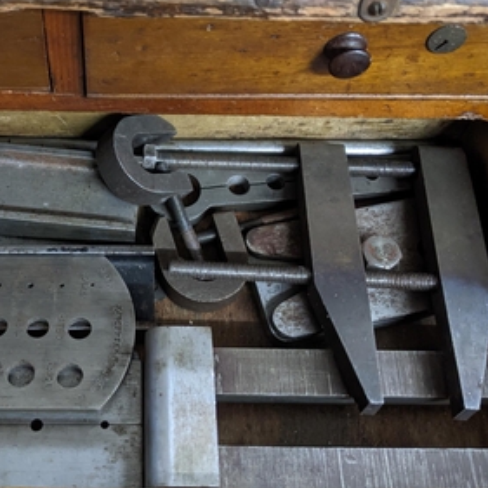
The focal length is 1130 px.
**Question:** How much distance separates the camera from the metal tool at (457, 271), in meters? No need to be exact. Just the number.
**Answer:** 0.52

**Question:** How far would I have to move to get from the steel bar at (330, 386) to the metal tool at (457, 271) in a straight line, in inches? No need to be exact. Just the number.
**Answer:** 3

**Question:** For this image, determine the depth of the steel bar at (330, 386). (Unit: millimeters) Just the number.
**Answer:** 511

